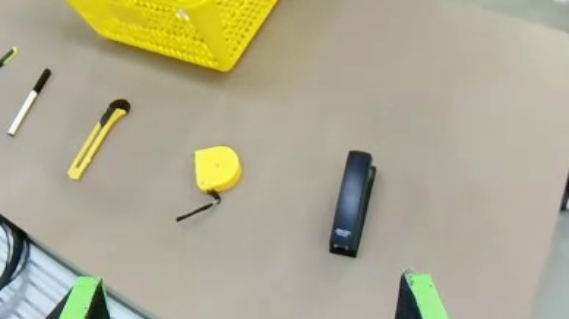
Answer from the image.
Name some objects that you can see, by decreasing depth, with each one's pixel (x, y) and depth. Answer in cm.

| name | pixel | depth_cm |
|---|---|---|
| yellow utility knife | [119, 109] | 79.0 |
| black stapler | [359, 176] | 58.8 |

